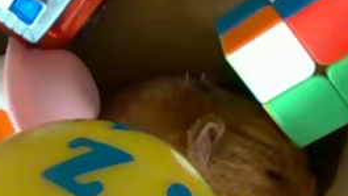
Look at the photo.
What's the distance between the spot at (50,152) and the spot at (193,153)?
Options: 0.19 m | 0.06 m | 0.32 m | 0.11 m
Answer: 0.11 m
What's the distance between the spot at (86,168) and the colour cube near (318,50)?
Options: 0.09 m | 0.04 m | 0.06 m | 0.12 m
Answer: 0.12 m
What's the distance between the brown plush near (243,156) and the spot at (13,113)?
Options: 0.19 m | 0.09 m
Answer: 0.09 m
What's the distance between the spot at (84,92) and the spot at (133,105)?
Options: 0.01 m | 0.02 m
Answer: 0.02 m
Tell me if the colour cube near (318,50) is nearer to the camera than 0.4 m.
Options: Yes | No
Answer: Yes
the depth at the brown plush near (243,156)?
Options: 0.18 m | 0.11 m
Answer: 0.18 m
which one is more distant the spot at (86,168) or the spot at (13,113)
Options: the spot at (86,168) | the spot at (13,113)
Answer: the spot at (13,113)
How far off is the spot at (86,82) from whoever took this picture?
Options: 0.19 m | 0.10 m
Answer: 0.19 m
